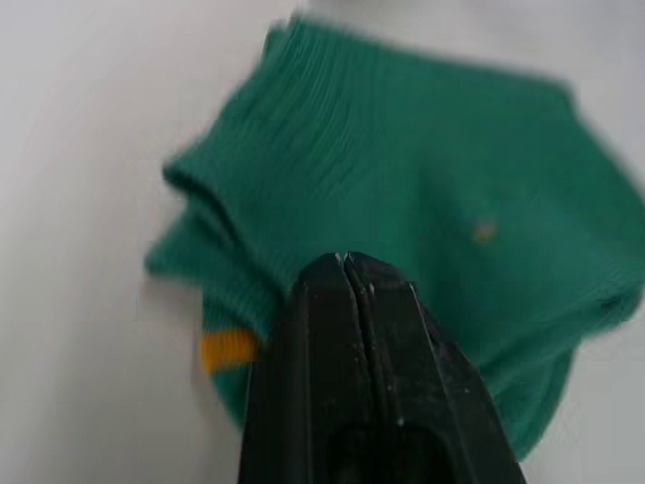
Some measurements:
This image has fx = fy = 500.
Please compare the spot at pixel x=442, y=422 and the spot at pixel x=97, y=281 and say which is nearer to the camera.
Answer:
spot at pixel x=442, y=422
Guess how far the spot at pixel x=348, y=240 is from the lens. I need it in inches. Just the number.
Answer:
4.1
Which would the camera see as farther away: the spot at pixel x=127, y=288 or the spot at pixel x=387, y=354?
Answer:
spot at pixel x=127, y=288
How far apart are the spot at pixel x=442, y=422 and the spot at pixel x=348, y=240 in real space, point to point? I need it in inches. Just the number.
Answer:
2.0
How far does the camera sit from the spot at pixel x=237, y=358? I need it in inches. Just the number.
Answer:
3.6
